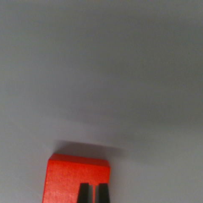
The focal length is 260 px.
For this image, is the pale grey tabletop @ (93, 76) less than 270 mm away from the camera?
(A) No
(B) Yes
(B) Yes
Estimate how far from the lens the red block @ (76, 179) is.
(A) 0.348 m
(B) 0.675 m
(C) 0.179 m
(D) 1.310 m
(C) 0.179 m
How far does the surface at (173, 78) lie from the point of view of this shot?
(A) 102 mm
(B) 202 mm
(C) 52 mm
(B) 202 mm
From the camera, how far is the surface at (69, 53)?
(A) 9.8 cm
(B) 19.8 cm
(B) 19.8 cm
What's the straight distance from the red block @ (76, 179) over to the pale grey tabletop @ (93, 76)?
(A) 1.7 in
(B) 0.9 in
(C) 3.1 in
(C) 3.1 in
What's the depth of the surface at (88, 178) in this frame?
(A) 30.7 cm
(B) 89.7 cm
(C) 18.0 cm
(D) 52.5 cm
(C) 18.0 cm
